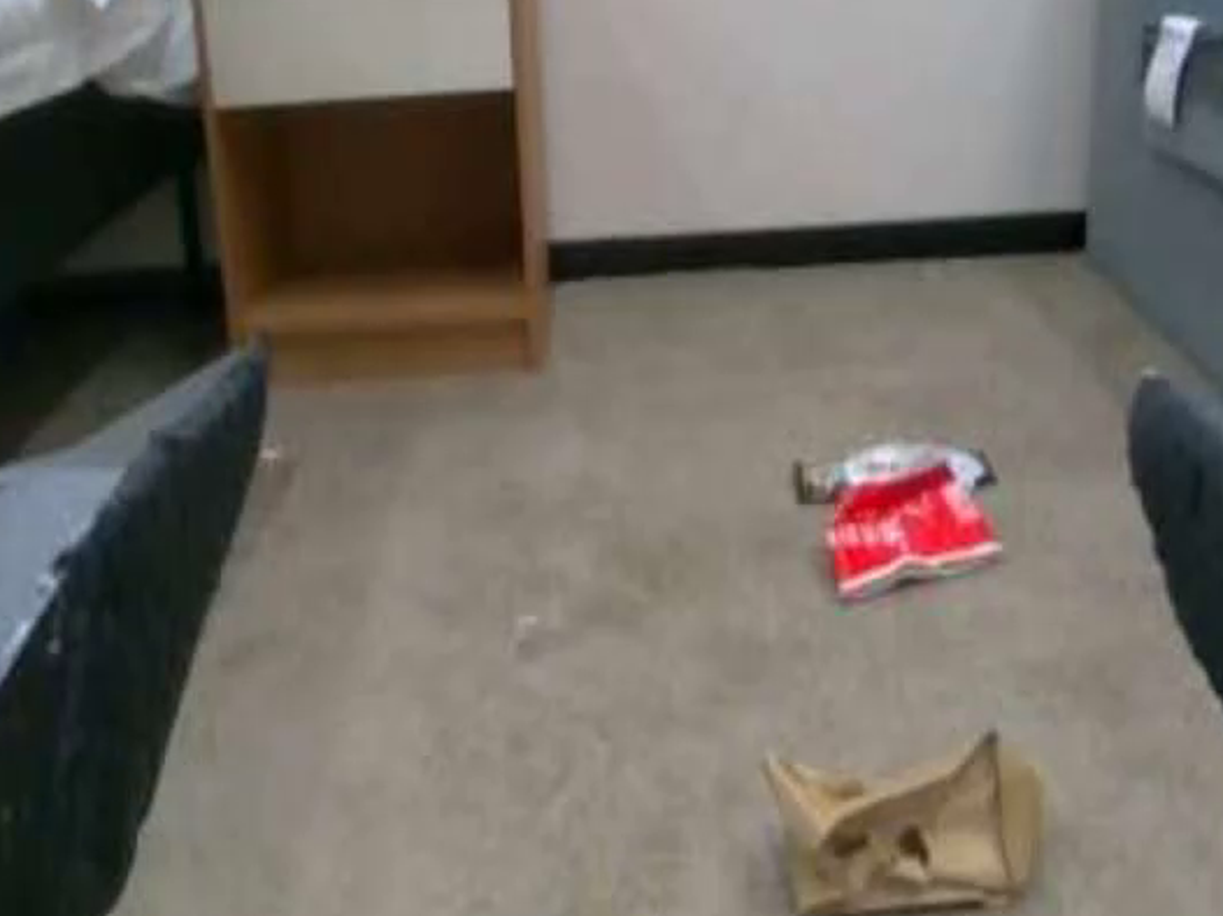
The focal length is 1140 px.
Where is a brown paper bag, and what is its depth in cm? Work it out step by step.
Location: (926, 838)
Edge pixels: (786, 840), (1041, 816)
Size in the image = sqrt((1041 - 786)^2 + (840 - 816)^2) = 256 px
Real size ≈ 16.9 cm
Distance = focal length * real size / size in the image = 1140 * 16.9 / 256 = 75.3 cm
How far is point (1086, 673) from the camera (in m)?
0.914
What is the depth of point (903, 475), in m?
1.064
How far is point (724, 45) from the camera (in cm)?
171.1
